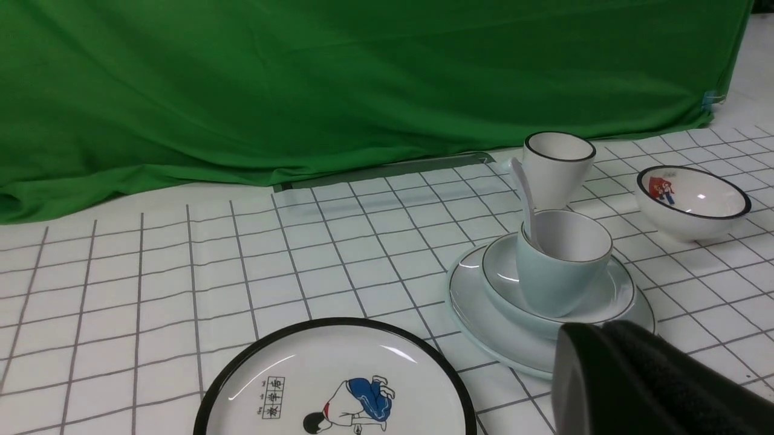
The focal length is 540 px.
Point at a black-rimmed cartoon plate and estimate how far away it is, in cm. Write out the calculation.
Location: (340, 375)
Edge pixels: (217, 376), (458, 376)
Apparent size = 458 - 217 = 241 px
Physical size: about 17.5 cm
Depth = focal length * physical size / apparent size = 540 * 17.5 / 241 = 39.2 cm
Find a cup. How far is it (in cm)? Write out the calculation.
Location: (557, 270)
Edge pixels: (516, 251), (597, 274)
Apparent size = sqrt((597 - 516)^2 + (274 - 251)^2) = 84 px
Physical size: about 6.5 cm
Depth = focal length * physical size / apparent size = 540 * 6.5 / 84 = 41.8 cm
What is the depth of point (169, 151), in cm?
64.8
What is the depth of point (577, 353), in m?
0.102
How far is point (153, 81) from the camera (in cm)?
60.5
